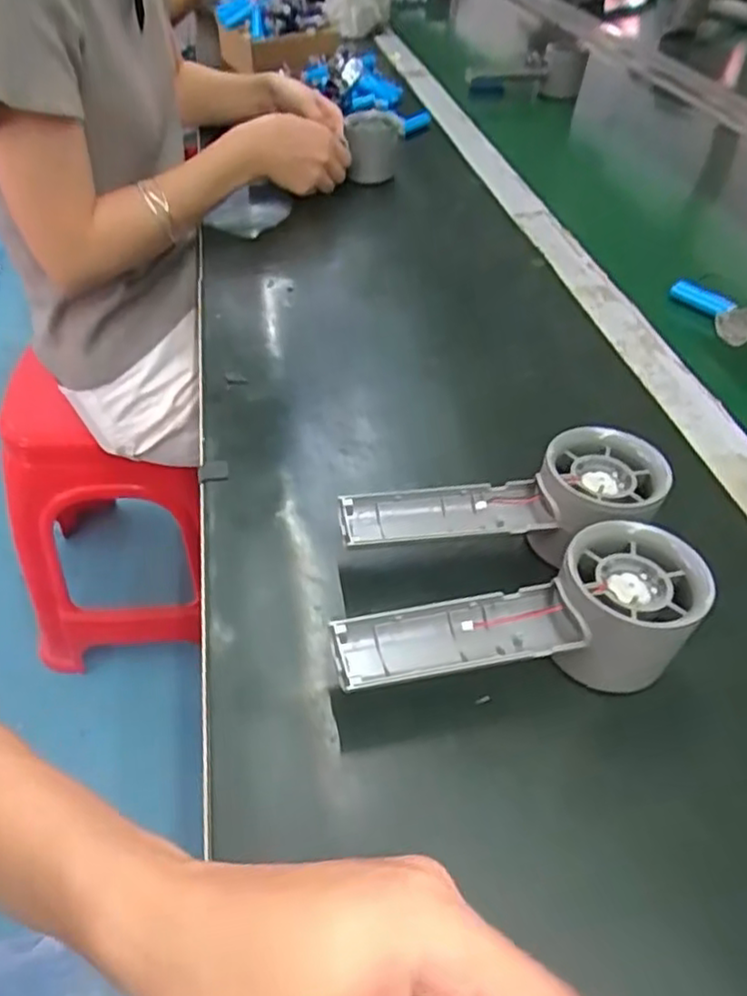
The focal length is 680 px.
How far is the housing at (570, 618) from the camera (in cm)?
30.7
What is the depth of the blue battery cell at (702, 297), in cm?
55.9
